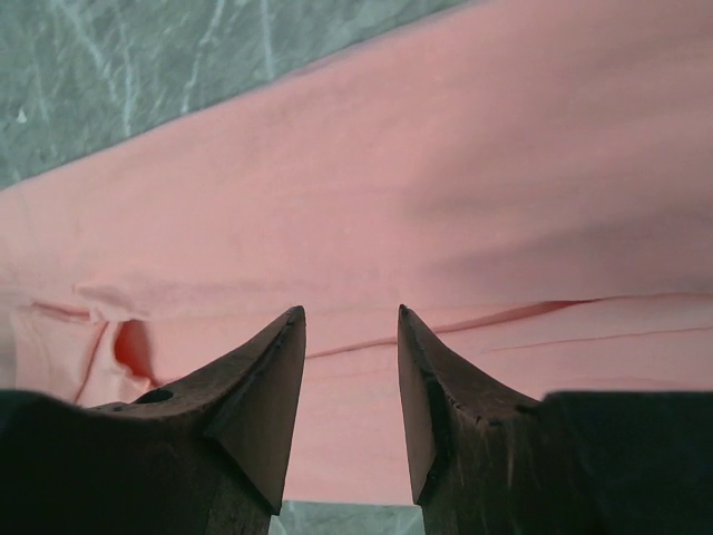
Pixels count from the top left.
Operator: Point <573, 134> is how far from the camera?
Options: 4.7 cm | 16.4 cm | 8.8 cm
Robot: 16.4 cm
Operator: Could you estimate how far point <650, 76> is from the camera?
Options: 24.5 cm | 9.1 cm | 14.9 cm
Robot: 14.9 cm
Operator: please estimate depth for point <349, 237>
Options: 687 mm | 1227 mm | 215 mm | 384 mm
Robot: 215 mm
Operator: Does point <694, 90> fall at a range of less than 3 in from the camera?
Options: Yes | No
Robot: No
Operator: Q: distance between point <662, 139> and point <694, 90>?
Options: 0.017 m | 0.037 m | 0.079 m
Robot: 0.017 m
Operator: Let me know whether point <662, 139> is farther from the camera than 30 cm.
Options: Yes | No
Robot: No
